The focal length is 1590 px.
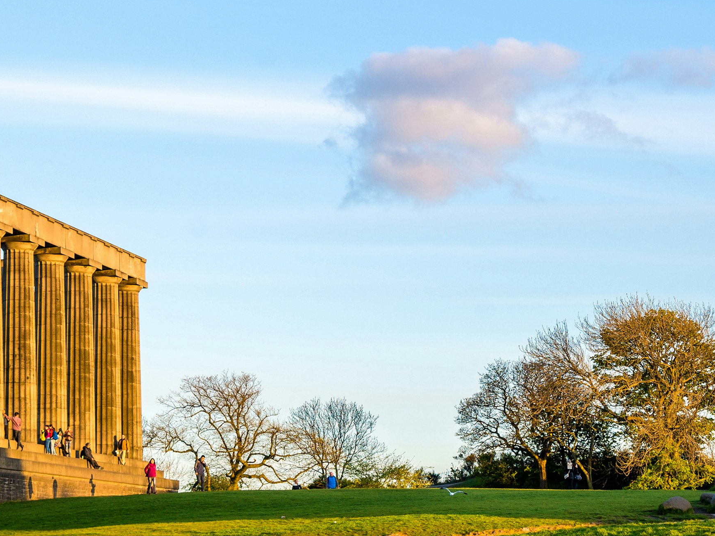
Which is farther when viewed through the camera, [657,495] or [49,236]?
[49,236]

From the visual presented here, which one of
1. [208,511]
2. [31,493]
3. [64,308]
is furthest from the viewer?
[64,308]

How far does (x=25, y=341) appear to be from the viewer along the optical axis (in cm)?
6744

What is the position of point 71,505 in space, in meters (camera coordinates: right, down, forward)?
(-9.91, 8.24, 55.52)

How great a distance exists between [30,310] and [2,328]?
1.98 metres

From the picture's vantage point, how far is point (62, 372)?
71.5 metres

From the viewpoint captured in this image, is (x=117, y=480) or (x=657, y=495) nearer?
(x=657, y=495)

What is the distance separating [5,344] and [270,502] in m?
22.6

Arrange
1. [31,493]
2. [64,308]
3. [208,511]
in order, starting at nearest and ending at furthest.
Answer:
[208,511] < [31,493] < [64,308]

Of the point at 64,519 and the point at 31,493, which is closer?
the point at 64,519

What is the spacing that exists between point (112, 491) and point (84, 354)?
852 centimetres

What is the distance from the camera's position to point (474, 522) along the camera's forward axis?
4237 cm

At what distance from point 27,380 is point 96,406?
9.46 meters

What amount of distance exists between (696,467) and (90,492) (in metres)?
31.0

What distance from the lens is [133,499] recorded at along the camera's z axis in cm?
5614

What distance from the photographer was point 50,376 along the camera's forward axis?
70851mm

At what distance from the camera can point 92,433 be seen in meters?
74.8

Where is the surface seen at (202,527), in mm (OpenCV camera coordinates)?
(-4191, 7029, 43317)

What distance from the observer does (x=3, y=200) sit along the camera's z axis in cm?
6590

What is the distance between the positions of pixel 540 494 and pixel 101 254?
94.9 feet

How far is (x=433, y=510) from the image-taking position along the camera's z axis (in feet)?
150

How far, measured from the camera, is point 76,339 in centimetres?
7426

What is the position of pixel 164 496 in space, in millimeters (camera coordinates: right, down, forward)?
(-6906, 8165, 57259)
